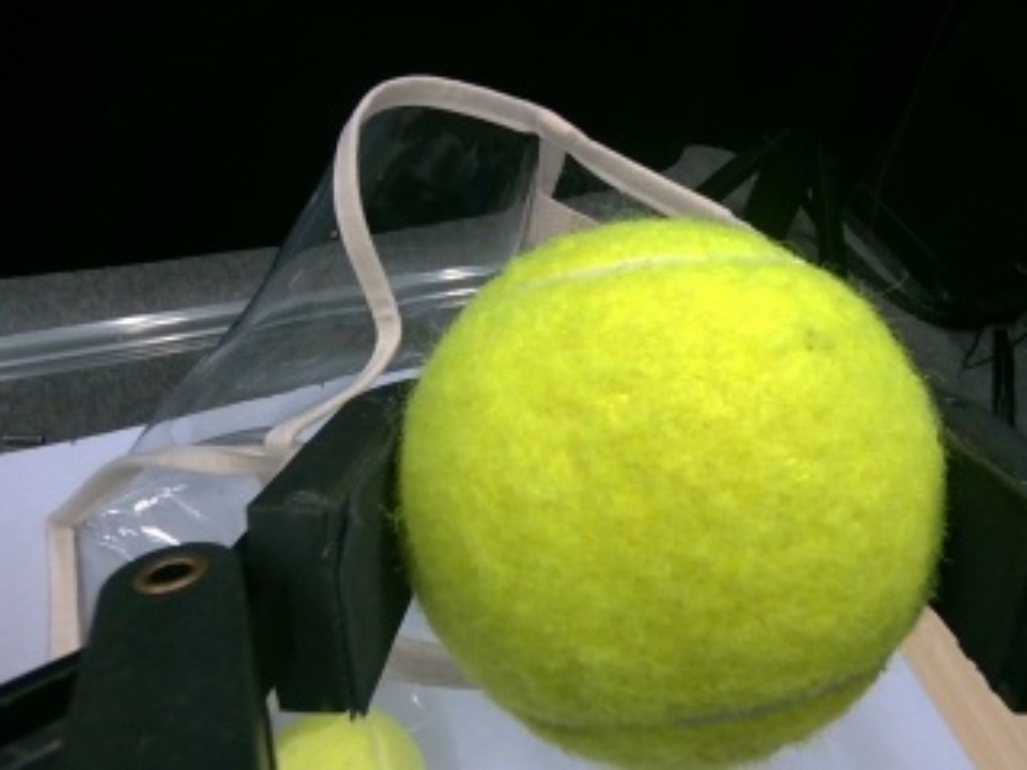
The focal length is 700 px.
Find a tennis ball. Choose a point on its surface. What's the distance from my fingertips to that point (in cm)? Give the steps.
Where the fingertips would meet: pixel (650, 425), depth ~ 11.2 cm
Tennis ball: pixel (669, 460), depth ~ 6.6 cm
Ahead = object depth - fingertip depth = 6.6 - 11.2 = -4.6 cm
Right of the fingertips ~ -0.2 cm
Down from the fingertips ~ 0.1 cm
Straight-line distance = sqrt(ahead**2 + right**2 + down**2) = sqrt((-4.6)**2 + (-0.2)**2 + 0.1**2) = 4.6 cm
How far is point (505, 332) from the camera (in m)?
0.07
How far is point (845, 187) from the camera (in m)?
1.41
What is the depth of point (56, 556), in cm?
32.3
